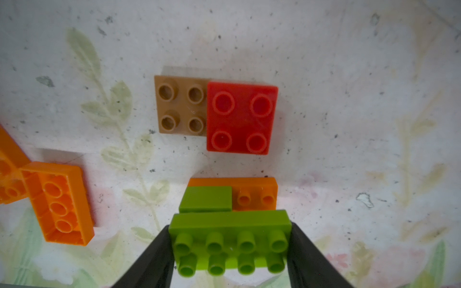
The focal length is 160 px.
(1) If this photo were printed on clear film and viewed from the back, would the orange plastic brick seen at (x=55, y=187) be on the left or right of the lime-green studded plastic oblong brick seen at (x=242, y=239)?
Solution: right
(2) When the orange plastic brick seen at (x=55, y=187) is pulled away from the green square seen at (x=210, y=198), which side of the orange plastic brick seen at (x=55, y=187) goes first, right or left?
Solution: left
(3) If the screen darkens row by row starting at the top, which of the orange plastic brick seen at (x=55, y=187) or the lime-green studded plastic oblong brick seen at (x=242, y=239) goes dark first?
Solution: the orange plastic brick
